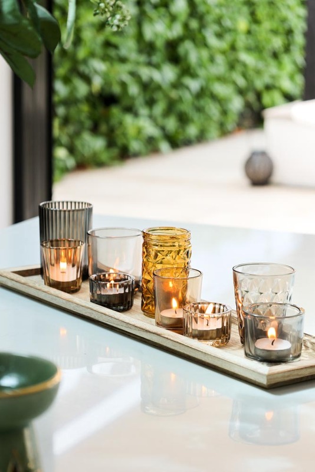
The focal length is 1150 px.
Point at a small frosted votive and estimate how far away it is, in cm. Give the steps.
Position in the image: (273, 331)
Edge pixels: (243, 317), (301, 346)
Size in the image = sqrt((301 - 243)**2 + (346 - 317)**2) = 65 px
Physical size ~ 6.7 cm
Depth = focal length * physical size / size in the image = 1150 * 6.7 / 65 = 118.5 cm
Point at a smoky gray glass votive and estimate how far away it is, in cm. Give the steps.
Position in the image: (66, 223)
Edge pixels: (48, 201), (88, 276)
Size in the image = sqrt((88 - 48)**2 + (276 - 201)**2) = 85 px
Physical size ~ 10.9 cm
Depth = focal length * physical size / size in the image = 1150 * 10.9 / 85 = 147.5 cm
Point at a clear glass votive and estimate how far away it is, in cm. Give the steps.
Position in the image: (261, 286)
Edge pixels: (236, 303), (290, 266)
Size in the image = sqrt((290 - 236)**2 + (303 - 266)**2) = 65 px
Physical size ~ 7.3 cm
Depth = focal length * physical size / size in the image = 1150 * 7.3 / 65 = 129.2 cm
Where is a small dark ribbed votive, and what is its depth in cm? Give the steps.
Position in the image: (112, 290)
Edge pixels: (89, 284), (133, 295)
Size in the image = sqrt((133 - 89)**2 + (295 - 284)**2) = 45 px
Physical size ~ 5.4 cm
Depth = focal length * physical size / size in the image = 1150 * 5.4 / 45 = 138.0 cm
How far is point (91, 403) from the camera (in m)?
1.11
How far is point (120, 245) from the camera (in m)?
1.44
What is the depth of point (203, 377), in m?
1.17
